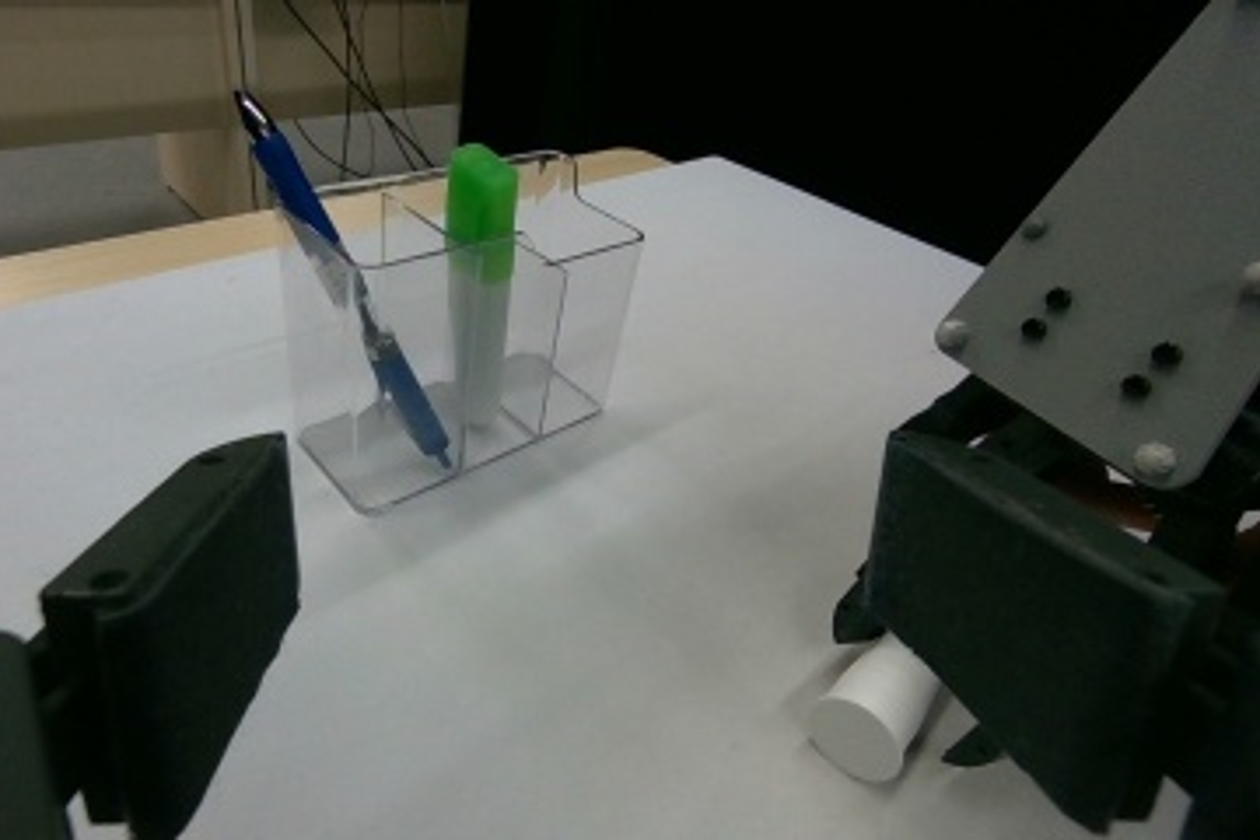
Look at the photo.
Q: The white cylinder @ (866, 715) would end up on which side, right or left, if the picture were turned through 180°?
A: Left.
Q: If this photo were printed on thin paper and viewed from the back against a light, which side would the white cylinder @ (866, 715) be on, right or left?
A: Left.
